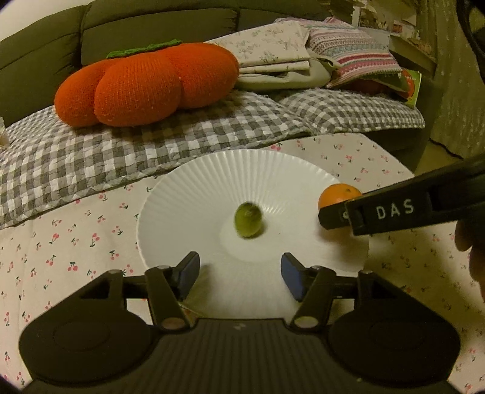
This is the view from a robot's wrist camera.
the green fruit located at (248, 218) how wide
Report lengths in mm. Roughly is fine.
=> Approx. 26 millimeters.
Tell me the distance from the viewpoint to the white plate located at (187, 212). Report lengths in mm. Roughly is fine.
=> Approx. 223 millimeters.
